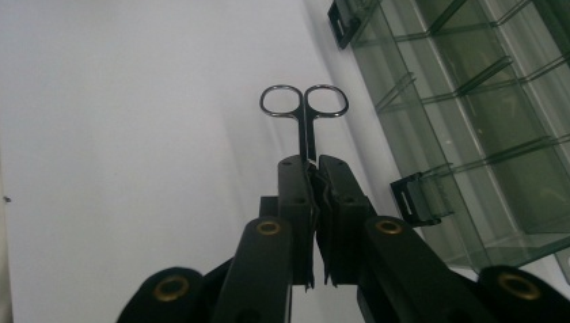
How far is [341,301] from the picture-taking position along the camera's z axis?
150 millimetres

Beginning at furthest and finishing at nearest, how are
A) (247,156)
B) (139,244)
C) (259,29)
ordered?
(259,29)
(247,156)
(139,244)

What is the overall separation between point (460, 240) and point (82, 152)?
188 millimetres

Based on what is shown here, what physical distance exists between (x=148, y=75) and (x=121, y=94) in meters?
0.02

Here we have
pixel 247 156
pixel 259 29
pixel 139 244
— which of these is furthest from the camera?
pixel 259 29

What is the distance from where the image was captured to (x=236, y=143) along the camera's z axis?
163 mm

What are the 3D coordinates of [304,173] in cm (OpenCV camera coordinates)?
(0.7, 0.4, 9.9)

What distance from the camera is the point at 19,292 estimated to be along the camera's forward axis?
0.419 feet

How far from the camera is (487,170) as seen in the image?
0.603 ft

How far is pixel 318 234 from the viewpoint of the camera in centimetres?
9.4

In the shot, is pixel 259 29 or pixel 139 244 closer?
pixel 139 244

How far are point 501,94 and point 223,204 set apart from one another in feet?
0.55

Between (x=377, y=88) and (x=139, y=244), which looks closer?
(x=139, y=244)

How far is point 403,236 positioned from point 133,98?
0.15 meters

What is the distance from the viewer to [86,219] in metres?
0.14

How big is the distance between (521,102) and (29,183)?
25.4 cm

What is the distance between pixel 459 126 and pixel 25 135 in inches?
9.72

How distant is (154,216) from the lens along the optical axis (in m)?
0.15

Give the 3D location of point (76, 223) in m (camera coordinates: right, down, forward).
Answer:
(-0.099, 0.029, 0.139)

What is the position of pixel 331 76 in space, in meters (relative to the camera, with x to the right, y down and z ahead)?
(0.029, -0.054, 0.186)

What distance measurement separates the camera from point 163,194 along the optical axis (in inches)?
5.88

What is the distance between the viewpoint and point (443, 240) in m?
0.15

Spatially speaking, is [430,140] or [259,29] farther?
[259,29]
